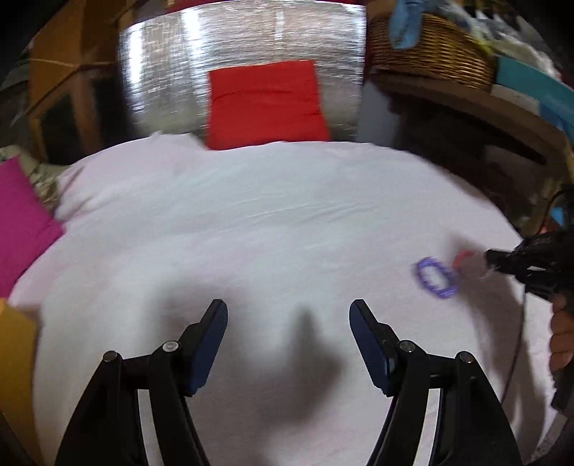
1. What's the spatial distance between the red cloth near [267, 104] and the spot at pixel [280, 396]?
about 0.76 m
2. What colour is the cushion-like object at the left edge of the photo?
It is magenta.
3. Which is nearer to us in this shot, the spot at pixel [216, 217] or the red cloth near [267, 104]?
the spot at pixel [216, 217]
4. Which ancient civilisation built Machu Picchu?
The Inca.
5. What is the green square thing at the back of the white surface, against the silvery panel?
It's red, not green, and looks like a cushion.
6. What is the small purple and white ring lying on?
The white cloth-like surface.
